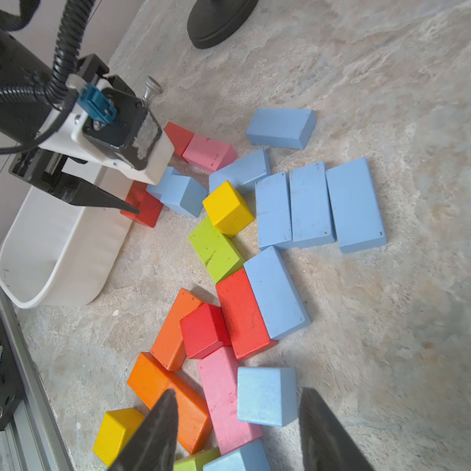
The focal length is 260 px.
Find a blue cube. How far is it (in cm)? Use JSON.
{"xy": [266, 386], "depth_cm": 16.6}
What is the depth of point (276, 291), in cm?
19.7
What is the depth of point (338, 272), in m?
0.193
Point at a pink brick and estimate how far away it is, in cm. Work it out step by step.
Pixel: (209, 154)
Opposite edges: (203, 169), (216, 140)
Span in the image = sqrt((216 - 203)^2 + (169 - 140)^2) = 32 px
Physical span: about 3.3 cm
Distance = focal length * physical span / span in the image = 260 * 3.3 / 32 = 26.8 cm
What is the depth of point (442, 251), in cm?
16.5
